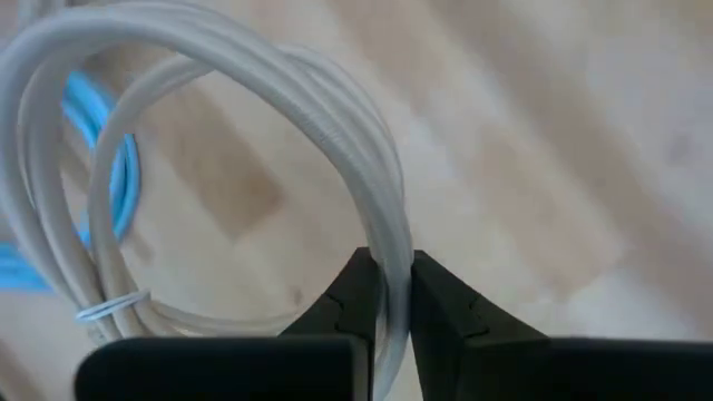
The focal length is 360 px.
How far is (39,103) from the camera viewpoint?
94mm

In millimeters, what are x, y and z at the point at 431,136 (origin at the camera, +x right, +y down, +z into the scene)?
(42, -39, 210)

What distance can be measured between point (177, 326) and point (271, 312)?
0.090 meters

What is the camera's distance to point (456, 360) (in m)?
0.061

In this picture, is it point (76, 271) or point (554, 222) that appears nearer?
point (76, 271)

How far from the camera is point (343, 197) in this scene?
21.5 cm

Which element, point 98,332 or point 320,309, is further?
point 98,332

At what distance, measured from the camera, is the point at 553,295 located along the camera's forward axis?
0.206 m

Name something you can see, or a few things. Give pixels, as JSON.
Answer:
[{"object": "thin tie", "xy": [111, 306]}, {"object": "beige coiled HDMI cable", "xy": [246, 62]}]

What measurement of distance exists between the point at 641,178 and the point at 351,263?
0.637 ft

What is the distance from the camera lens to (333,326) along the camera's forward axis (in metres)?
0.061

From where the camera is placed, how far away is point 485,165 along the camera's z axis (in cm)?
20.7

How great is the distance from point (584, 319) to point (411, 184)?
125mm

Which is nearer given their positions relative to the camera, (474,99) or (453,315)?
(453,315)

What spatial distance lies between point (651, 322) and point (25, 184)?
29.1 centimetres

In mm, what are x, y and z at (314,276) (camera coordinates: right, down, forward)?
(-26, 45, 218)

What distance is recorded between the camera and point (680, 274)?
19.9cm

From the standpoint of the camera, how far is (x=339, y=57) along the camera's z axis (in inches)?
8.42
